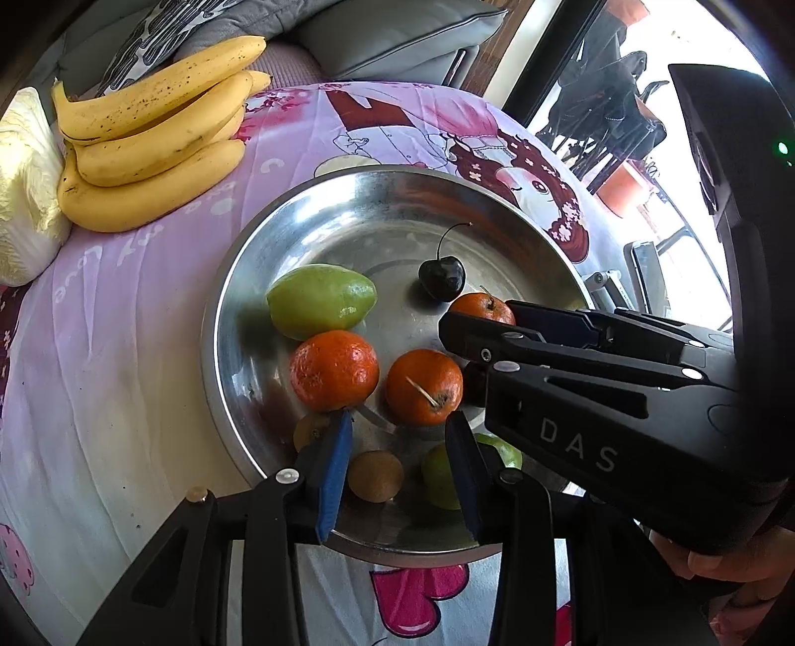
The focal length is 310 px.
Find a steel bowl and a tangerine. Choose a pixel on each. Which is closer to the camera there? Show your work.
Steel bowl: at (373, 220), depth ≈ 19.4 cm
Tangerine: at (335, 366), depth ≈ 12.3 cm
Comparison: 12.3 < 19.4
Closer: tangerine
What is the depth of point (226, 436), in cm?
10.5
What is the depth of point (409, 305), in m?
0.183
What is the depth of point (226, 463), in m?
0.123
